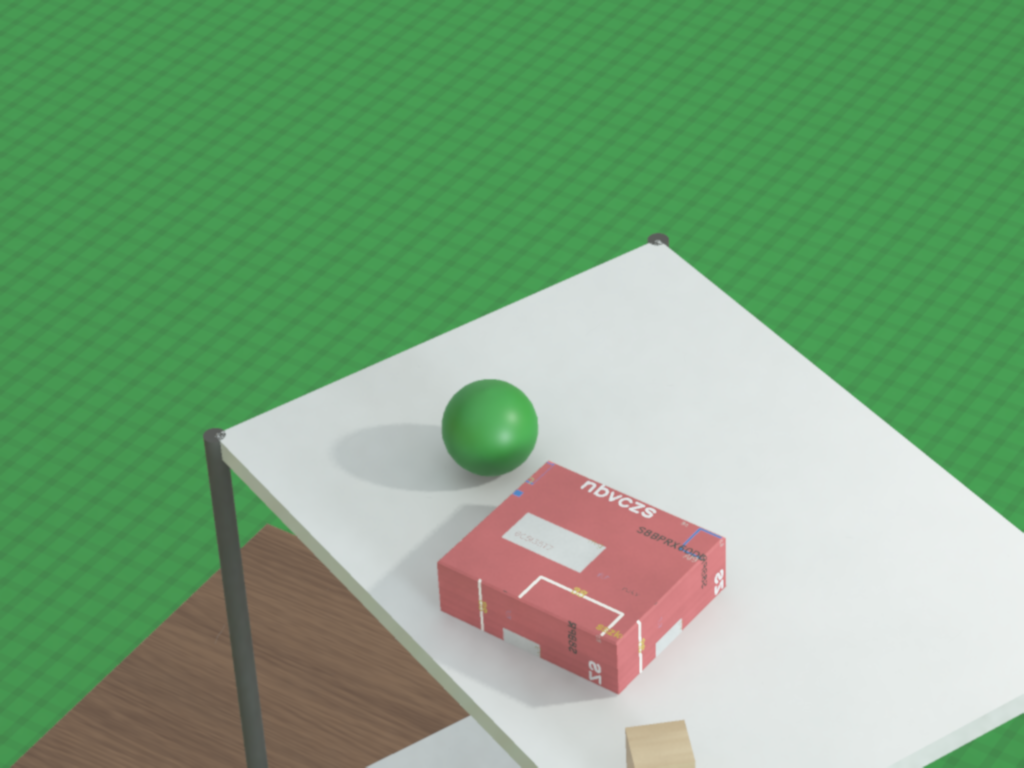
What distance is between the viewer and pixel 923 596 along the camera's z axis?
131.8 centimetres

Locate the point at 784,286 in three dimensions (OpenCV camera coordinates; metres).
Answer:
(0.282, -0.101, 3.503)

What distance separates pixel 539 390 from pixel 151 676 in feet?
2.042

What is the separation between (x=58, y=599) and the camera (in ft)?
10.414

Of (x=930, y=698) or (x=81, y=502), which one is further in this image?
(x=81, y=502)

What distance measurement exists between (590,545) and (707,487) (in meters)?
0.084

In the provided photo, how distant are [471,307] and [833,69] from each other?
583 millimetres

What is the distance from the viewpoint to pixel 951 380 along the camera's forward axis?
3.369 meters

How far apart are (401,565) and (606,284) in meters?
0.200

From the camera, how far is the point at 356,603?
2.026m

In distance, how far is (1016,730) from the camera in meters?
2.981

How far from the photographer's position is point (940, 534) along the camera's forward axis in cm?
134.6

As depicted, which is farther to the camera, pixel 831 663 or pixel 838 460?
pixel 838 460

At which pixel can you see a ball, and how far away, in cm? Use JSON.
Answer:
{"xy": [489, 427], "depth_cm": 136.0}

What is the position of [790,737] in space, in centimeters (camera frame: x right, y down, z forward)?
(10.4, 13.2, 126.0)

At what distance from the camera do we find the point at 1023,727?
2.984 metres

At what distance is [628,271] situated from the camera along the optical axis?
1492 mm

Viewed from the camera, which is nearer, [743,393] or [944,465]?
[743,393]
